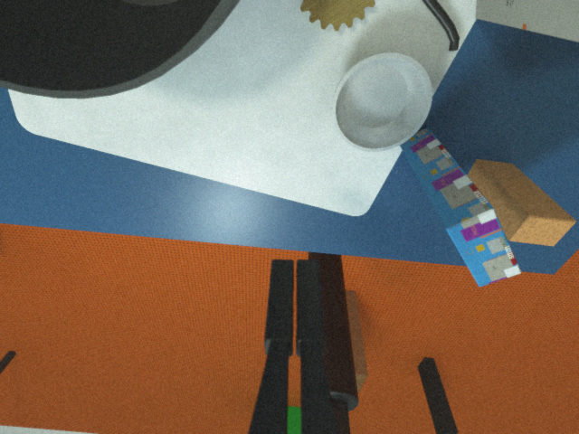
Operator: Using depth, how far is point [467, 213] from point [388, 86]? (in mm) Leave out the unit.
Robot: 111
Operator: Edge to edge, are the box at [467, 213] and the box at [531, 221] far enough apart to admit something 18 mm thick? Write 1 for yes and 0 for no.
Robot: 0
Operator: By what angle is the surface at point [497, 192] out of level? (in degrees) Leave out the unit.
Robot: 90
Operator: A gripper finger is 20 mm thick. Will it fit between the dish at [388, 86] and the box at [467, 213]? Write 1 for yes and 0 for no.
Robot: 0
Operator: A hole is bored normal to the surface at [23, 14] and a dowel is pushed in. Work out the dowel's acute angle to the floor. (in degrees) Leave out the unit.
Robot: 14
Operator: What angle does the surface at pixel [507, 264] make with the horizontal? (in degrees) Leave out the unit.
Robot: 0
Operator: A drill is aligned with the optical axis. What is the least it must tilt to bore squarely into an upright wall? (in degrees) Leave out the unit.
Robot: 52
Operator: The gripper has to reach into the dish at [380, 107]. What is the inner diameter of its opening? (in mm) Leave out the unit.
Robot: 62
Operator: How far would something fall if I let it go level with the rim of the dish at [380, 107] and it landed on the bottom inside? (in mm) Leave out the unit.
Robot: 19
